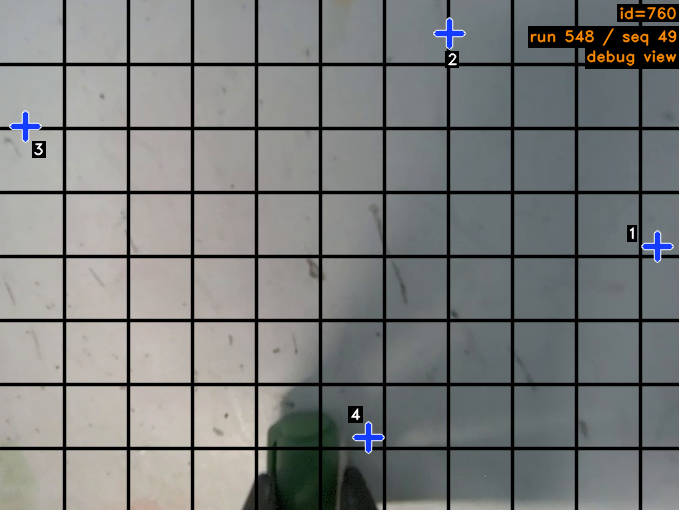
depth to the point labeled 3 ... 8.7 centimetres
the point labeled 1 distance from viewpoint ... 7.1 centimetres
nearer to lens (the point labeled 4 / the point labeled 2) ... the point labeled 2
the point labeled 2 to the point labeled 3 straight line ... 9.0 centimetres
